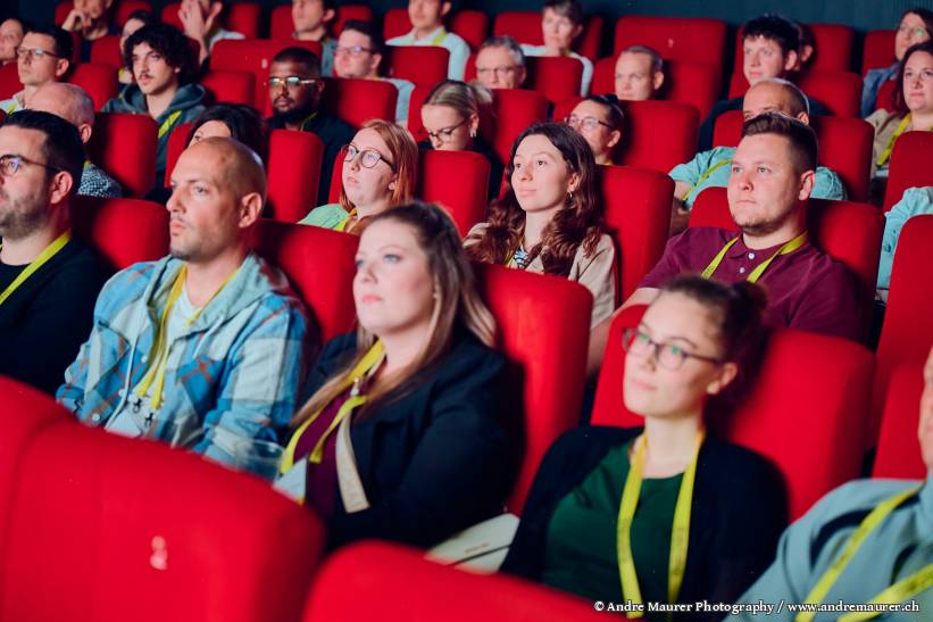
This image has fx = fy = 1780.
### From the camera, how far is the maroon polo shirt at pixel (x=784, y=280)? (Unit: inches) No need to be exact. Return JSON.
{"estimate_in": 153}

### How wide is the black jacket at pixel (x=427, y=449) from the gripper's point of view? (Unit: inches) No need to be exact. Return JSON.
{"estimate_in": 15}

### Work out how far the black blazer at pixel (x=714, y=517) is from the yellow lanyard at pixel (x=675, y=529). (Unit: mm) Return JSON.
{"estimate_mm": 65}

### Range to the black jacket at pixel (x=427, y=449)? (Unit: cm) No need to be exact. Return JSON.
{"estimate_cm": 312}

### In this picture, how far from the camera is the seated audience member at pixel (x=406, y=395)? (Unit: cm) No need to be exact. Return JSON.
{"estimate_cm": 320}

